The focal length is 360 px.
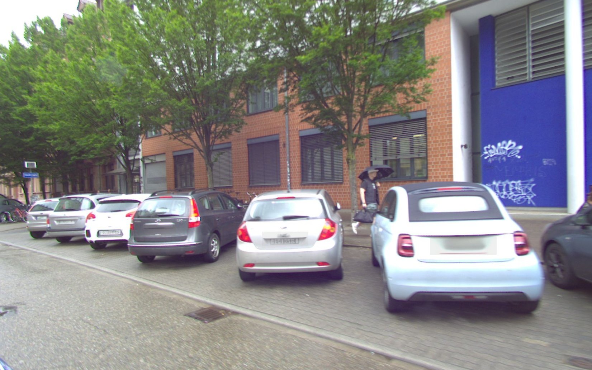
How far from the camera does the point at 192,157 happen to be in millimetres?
22693

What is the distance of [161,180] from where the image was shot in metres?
27.5

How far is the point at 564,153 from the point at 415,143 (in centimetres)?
455

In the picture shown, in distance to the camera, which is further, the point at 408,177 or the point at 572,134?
the point at 408,177

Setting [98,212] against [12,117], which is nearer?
[98,212]

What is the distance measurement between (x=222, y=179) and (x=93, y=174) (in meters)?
17.4

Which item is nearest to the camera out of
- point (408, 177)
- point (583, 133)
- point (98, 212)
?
point (98, 212)

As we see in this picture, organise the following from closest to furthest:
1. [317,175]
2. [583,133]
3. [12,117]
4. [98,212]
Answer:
[98,212]
[583,133]
[317,175]
[12,117]

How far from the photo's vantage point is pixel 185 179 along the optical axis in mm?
25137

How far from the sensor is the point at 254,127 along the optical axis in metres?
18.9

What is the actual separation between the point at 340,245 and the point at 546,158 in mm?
9745

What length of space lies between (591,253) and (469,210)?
1753 mm

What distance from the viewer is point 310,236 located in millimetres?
5330

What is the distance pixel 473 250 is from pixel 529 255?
1.80 feet

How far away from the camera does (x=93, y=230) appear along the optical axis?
9235 millimetres

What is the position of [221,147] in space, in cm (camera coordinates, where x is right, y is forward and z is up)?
(-430, 2064, 208)

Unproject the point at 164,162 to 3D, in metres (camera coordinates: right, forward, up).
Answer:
(-9.14, 24.69, 1.52)

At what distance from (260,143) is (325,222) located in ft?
44.8

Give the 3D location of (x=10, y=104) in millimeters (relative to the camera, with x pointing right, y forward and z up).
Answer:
(-17981, 22247, 4917)

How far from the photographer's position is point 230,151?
2027cm

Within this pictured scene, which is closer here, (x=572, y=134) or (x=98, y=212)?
(x=98, y=212)

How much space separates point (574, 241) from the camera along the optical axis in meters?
4.58

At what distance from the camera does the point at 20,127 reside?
22822 mm
